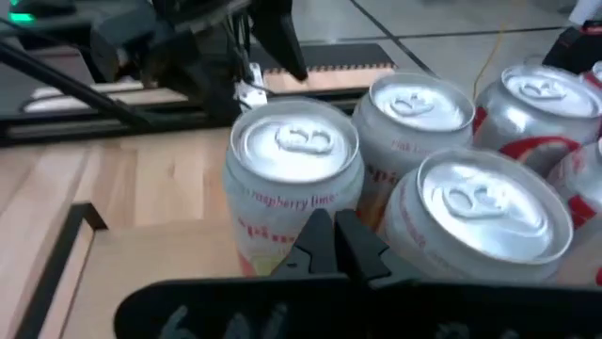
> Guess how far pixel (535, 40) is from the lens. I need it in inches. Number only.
118.8
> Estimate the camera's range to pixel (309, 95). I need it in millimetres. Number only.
615
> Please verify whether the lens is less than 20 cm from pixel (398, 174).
yes
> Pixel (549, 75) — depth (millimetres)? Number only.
180
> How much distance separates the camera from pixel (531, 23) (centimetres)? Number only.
335.5
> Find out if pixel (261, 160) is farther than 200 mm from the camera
no
